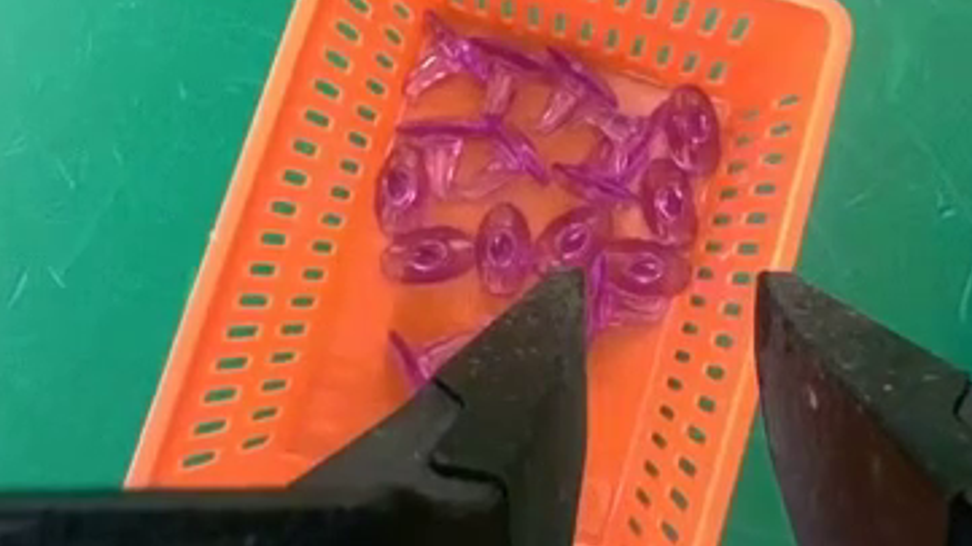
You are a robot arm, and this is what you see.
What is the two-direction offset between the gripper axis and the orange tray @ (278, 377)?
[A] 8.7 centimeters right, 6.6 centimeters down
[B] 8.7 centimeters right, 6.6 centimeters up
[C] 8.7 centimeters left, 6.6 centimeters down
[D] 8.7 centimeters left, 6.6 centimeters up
C
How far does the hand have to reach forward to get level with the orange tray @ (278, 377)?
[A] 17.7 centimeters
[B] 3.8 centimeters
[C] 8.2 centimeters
C
